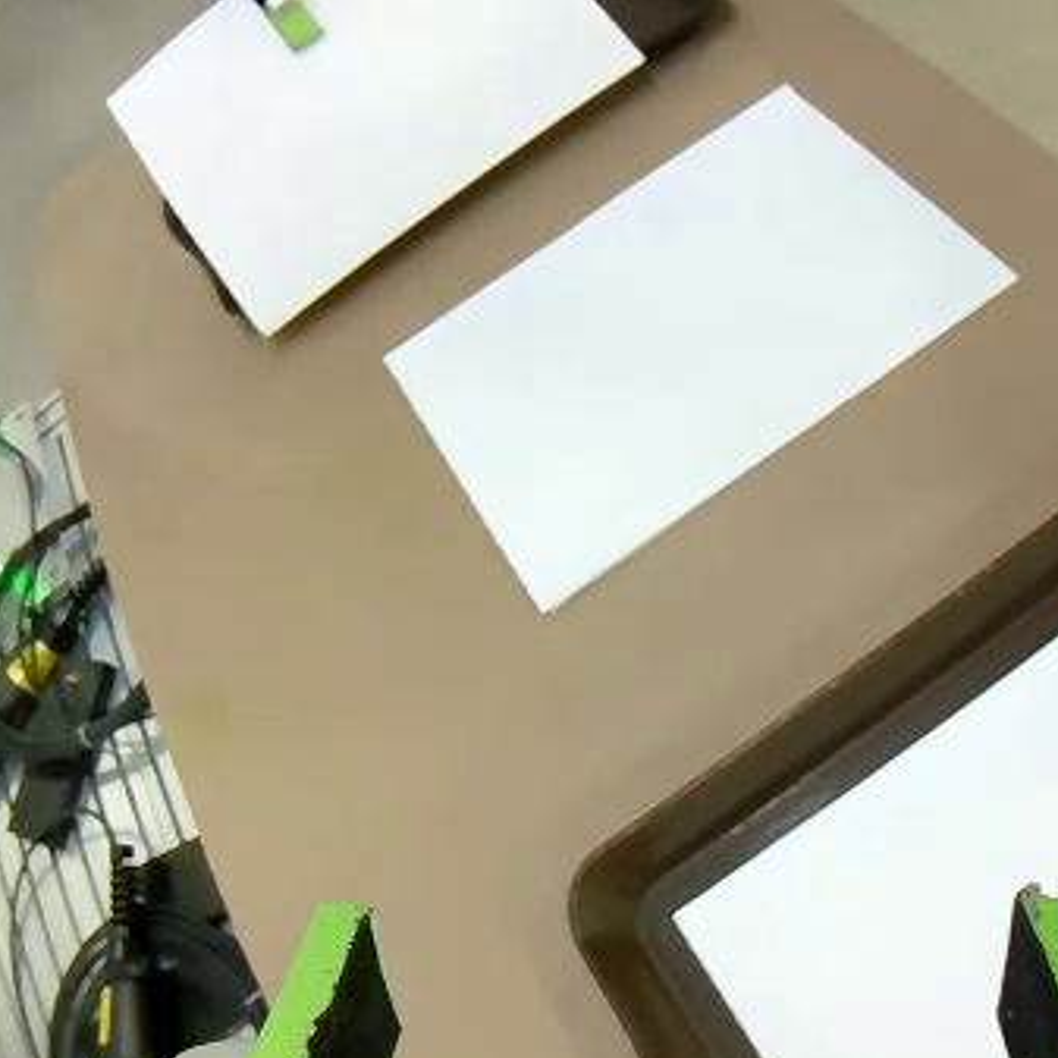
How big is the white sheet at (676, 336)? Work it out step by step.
True span ≈ 29.5 cm
Edges: (465, 486), (898, 179)
Span in the image = √((898 − 465)² + (486 − 179)²) = 531 px
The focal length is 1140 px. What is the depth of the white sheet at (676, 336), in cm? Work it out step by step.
Distance from the camera = focal length × true span / span in the image = 1140 × 29.5 / 531 = 63.3 cm
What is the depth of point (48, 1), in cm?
292.8
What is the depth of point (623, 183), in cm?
66.1
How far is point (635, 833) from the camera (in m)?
0.471
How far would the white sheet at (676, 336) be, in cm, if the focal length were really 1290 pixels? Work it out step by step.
Distance from the camera = focal length × true span / span in the image = 1290 × 29.5 / 531 = 71.7 cm
